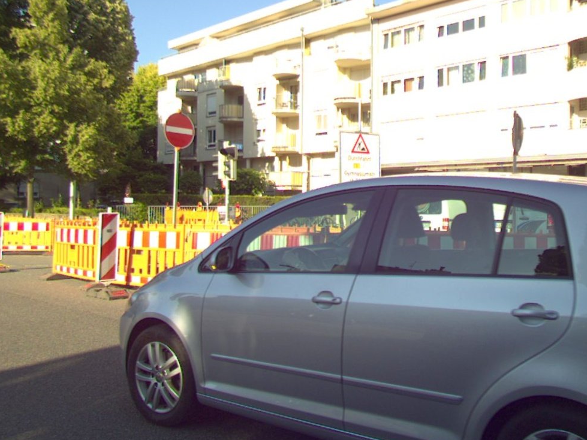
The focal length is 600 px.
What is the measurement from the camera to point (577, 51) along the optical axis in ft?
90.4

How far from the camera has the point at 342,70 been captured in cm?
3874

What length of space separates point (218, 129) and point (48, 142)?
1947cm

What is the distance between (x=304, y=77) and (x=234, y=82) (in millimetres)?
9519

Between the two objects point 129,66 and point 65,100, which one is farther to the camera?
point 129,66

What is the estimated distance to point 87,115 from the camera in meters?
29.6

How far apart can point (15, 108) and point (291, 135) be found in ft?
64.1

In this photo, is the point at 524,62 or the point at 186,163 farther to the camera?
the point at 186,163

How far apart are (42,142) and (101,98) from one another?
460cm

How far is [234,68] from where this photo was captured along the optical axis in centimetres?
4834

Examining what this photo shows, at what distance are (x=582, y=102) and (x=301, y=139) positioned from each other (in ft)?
61.8

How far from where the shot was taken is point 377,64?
35769mm

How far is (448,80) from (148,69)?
3883 cm

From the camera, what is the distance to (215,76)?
1987 inches

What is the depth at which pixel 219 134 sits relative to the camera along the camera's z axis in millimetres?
48367

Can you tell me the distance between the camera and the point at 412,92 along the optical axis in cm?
3424

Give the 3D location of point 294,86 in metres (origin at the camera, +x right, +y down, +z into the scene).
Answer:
(0.15, -9.39, 43.11)

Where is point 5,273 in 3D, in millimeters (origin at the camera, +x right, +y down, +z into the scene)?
(-6179, 1087, 13927)

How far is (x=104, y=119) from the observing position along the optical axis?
2964cm

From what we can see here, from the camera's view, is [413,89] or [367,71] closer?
[413,89]

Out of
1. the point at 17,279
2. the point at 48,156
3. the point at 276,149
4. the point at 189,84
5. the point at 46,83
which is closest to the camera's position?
the point at 17,279

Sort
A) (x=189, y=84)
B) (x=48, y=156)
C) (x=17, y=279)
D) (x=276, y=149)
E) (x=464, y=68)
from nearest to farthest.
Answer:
(x=17, y=279) < (x=48, y=156) < (x=464, y=68) < (x=276, y=149) < (x=189, y=84)

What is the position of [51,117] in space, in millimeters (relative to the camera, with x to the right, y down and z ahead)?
(-10775, -4532, 28207)
